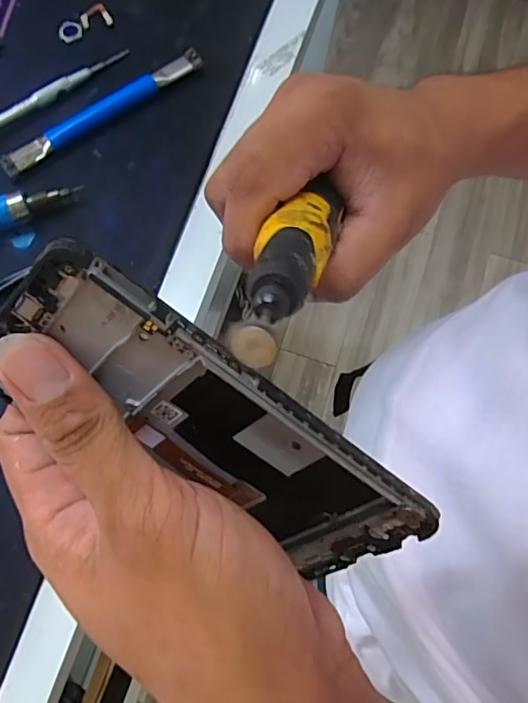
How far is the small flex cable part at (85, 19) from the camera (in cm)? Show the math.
Edge pixels: (57, 34), (110, 13)
Real size ≈ 3.9 cm
Size in pixels = √((110 - 57)² + (34 - 13)²) = 57 px
Focal length ≈ 520 px
Depth = focal length × real size / size in pixels = 520 × 3.9 / 57 = 35.6 cm
